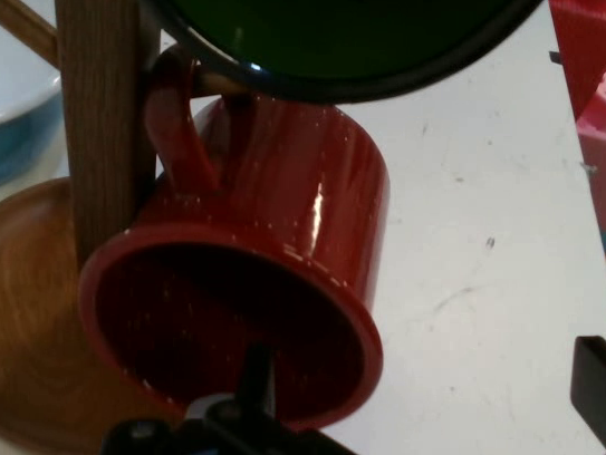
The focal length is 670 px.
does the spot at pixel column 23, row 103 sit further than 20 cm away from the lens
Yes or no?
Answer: yes
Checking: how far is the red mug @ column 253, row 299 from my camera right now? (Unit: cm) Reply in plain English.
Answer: The red mug @ column 253, row 299 appears at a camera distance of 28.5 cm.
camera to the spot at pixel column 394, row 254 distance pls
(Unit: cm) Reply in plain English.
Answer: Looking through the camera, the spot at pixel column 394, row 254 is about 37.2 cm away.
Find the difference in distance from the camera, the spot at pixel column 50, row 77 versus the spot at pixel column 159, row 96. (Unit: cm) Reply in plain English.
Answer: Seen from the camera, the spot at pixel column 50, row 77 lies further off than the spot at pixel column 159, row 96 by about 11.1 cm.
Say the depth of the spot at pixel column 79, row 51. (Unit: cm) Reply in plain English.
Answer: From where the picture was taken, the spot at pixel column 79, row 51 is about 19.1 cm away.
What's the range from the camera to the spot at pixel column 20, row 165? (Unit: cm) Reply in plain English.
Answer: Looking through the camera, the spot at pixel column 20, row 165 is about 34.0 cm away.
